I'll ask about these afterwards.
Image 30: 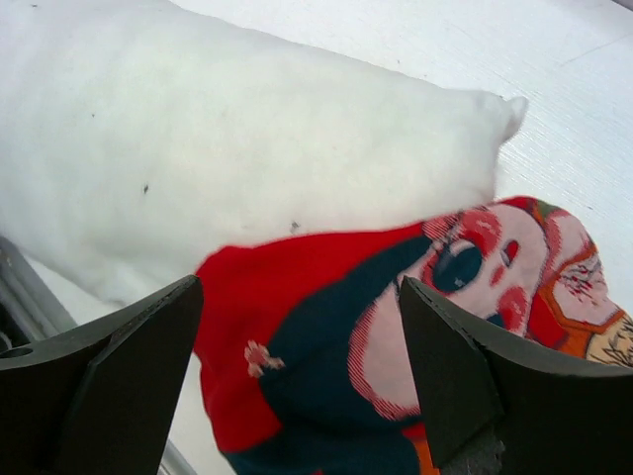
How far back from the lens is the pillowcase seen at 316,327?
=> 23.8 cm.
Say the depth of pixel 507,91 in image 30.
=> 43.7 cm.
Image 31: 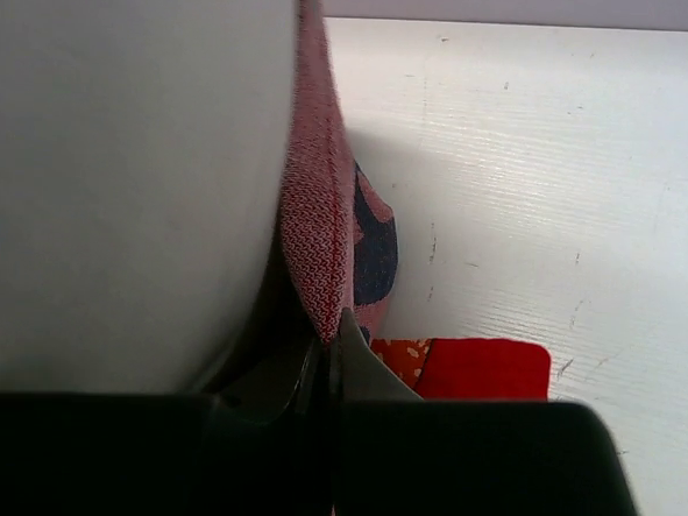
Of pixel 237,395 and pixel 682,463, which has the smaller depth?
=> Pixel 237,395.
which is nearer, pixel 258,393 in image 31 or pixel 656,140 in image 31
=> Pixel 258,393 in image 31.
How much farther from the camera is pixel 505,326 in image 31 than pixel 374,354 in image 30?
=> 7.1 cm.
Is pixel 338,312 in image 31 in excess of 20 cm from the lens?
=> Nope.
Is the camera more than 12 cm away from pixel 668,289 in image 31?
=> Yep.
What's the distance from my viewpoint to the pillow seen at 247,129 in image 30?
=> 27.0 cm.
